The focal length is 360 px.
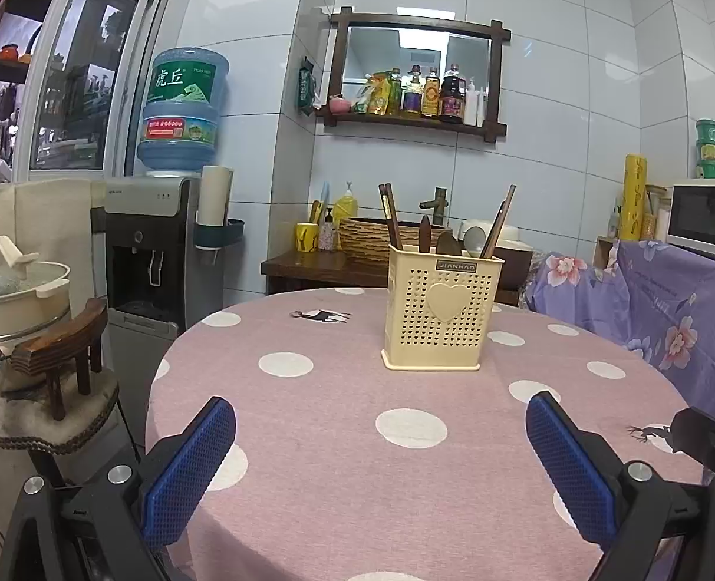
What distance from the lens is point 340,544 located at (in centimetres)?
19.3

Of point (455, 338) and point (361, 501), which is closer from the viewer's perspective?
point (361, 501)

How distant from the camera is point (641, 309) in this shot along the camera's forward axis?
3.055 feet

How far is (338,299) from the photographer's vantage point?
761 millimetres

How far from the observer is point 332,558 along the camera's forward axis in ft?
0.593

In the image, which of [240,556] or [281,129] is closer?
[240,556]

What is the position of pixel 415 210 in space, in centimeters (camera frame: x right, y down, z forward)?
(23.4, -32.9, 144.0)

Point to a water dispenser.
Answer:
[150,251]

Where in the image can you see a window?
[79,75]

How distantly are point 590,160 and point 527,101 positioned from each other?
0.376 metres

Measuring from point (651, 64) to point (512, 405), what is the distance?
1740 millimetres

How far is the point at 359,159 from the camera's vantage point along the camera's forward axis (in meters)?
1.427

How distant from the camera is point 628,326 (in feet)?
3.116

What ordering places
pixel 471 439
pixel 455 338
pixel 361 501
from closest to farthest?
pixel 361 501 < pixel 471 439 < pixel 455 338

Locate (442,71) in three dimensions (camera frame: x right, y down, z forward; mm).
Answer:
(340, -921, 1282)

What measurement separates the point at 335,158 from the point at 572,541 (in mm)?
1479

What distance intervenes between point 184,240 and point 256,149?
0.387m

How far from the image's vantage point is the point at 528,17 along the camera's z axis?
114.3 centimetres

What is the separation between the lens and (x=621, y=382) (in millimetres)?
428
